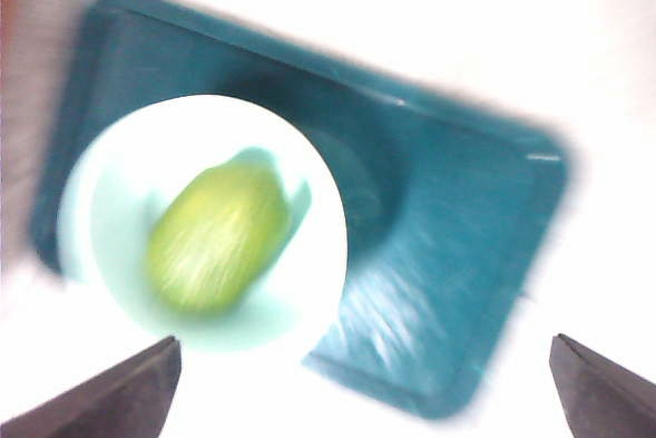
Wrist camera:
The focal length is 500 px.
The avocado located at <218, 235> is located 4.4 inches from the end effector's fingertips.
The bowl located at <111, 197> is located 6.2 inches from the end effector's fingertips.
